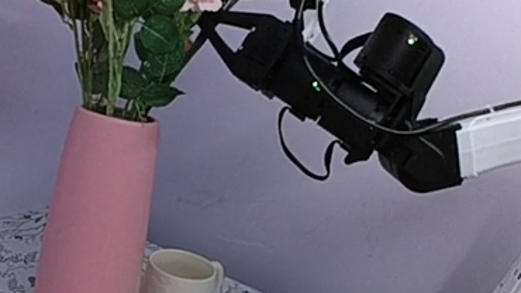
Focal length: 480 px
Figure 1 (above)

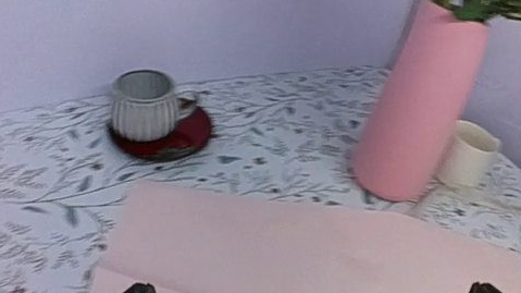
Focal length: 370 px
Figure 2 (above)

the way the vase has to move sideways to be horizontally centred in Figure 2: left.
